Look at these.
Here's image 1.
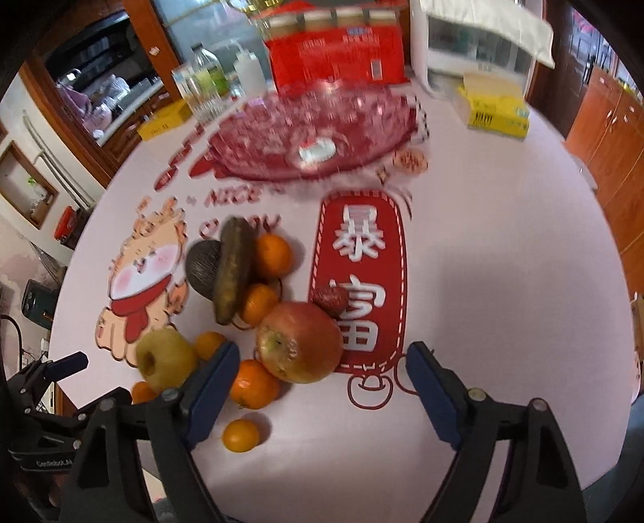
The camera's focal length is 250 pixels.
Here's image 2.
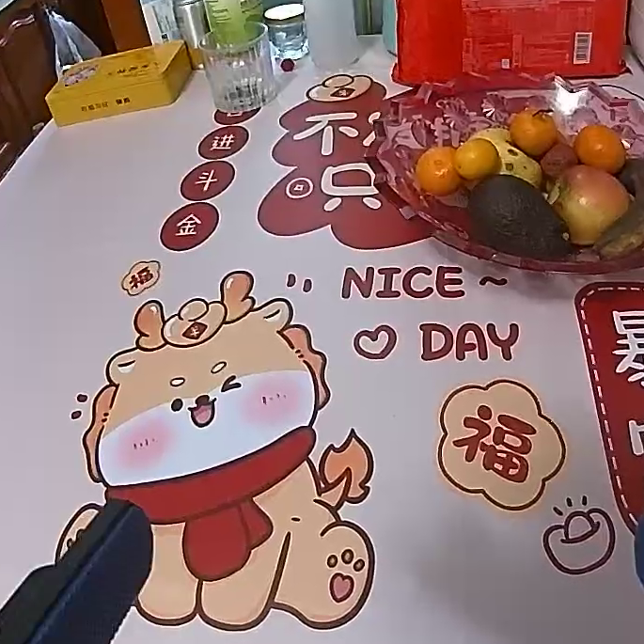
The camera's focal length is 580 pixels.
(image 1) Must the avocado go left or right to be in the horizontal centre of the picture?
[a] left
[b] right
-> [b] right
